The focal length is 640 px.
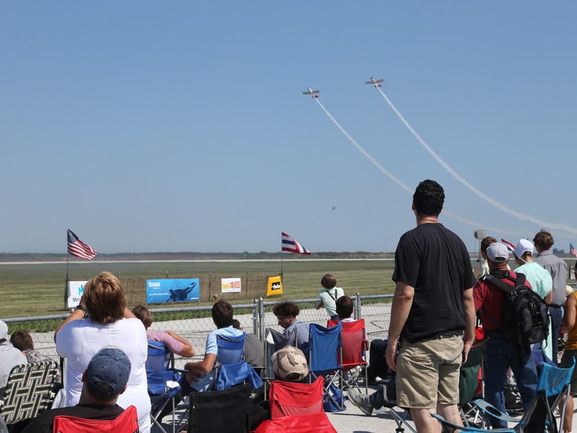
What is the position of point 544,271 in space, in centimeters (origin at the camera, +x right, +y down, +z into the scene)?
(264, 57, 665)

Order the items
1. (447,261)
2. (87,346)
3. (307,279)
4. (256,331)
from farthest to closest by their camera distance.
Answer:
(307,279), (256,331), (447,261), (87,346)

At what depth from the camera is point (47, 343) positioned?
13765 millimetres

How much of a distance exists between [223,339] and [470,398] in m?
2.31

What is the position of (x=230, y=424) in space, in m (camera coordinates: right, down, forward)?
(-0.39, 1.40, 4.32)

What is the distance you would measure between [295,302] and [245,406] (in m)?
4.78

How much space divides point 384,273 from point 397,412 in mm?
55784

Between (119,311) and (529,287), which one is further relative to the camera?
(529,287)

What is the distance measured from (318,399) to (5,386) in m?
2.76

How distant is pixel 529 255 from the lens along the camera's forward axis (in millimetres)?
7226

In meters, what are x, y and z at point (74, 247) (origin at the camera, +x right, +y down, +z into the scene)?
(-8.61, 1.25, 25.74)

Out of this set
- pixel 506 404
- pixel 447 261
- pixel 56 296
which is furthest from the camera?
pixel 56 296

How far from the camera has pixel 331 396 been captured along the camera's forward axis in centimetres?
727

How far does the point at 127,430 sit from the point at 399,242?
83.4 inches

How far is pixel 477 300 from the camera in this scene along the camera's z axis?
563cm

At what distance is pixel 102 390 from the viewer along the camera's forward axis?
9.76 feet

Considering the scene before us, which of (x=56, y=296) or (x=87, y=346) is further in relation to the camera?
(x=56, y=296)

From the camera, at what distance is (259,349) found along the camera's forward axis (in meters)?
6.80

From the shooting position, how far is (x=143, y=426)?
3.79 metres

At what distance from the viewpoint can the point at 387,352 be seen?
424 centimetres

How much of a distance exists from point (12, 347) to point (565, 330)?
4926mm

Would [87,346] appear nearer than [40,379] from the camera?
Yes

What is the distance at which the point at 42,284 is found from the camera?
4601 centimetres
